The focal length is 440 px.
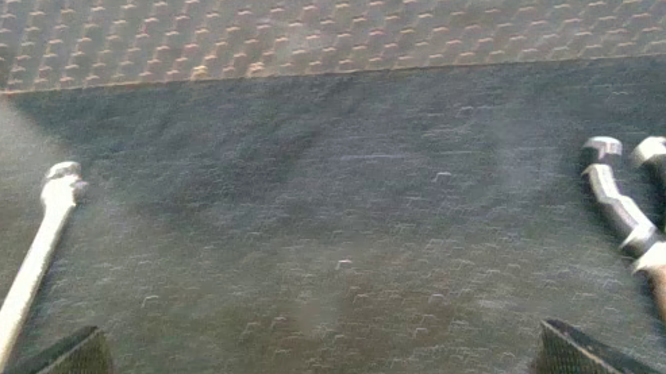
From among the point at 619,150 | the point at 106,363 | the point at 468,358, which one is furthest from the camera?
the point at 619,150

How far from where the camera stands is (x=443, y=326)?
0.893 feet

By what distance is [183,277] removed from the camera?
11.77 inches

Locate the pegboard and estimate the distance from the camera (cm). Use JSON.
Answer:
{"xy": [292, 8], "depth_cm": 34.3}

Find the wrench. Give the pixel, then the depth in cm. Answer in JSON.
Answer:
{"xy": [23, 284], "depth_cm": 29.4}

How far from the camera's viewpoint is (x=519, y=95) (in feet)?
1.207

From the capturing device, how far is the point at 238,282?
295 millimetres

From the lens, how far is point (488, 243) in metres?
0.301

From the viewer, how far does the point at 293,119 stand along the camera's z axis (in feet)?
1.221

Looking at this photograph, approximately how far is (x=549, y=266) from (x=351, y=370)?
0.472ft

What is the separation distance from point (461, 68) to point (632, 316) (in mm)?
227

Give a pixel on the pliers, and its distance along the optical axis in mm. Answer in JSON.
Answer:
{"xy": [662, 257], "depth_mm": 285}

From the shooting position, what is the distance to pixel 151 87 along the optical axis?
0.402 metres

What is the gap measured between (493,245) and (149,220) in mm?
250

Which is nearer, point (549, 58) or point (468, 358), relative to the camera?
point (468, 358)

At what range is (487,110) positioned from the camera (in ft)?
1.186

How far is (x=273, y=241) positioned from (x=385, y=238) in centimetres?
7.9

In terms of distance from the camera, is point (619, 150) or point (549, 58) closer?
point (619, 150)

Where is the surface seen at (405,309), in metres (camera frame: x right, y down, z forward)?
(0.046, 0.078, 0.279)

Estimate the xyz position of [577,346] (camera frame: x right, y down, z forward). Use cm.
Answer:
(4.4, 2.9, 8.1)
